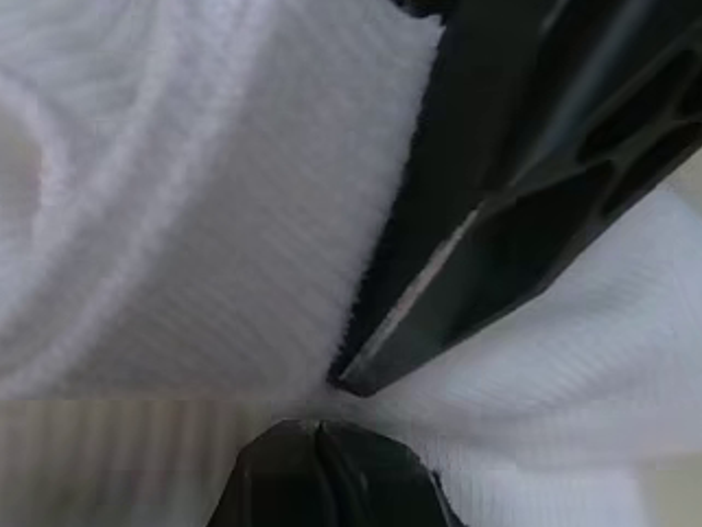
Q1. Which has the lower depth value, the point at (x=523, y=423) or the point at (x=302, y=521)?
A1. the point at (x=302, y=521)

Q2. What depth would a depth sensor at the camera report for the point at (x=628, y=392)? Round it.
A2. 4 inches

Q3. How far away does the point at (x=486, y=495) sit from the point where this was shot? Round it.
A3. 4 inches

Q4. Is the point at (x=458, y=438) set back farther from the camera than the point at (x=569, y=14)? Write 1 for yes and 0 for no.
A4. 1

